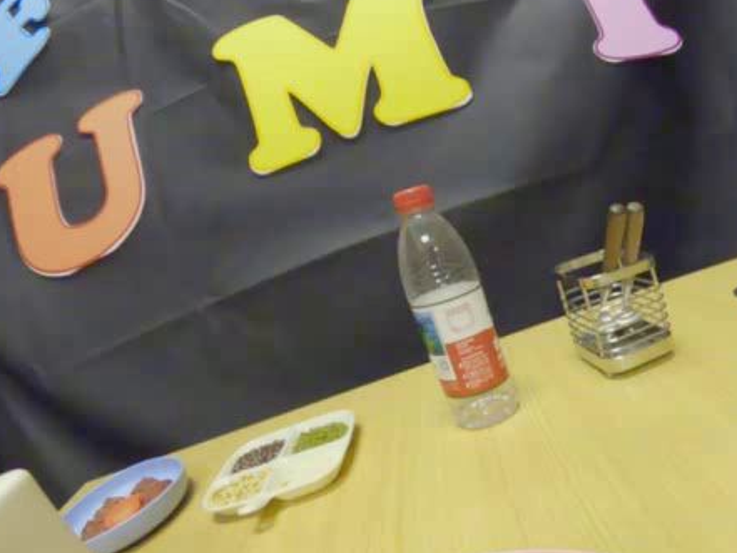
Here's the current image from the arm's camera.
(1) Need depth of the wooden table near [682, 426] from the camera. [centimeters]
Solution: 31.6 cm
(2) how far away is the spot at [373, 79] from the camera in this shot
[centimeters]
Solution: 81.5 cm
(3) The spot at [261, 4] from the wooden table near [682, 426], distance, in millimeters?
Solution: 948 mm
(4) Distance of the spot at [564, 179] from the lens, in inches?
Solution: 31.6 in
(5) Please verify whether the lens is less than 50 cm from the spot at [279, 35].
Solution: no
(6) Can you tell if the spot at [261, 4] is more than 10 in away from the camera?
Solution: yes
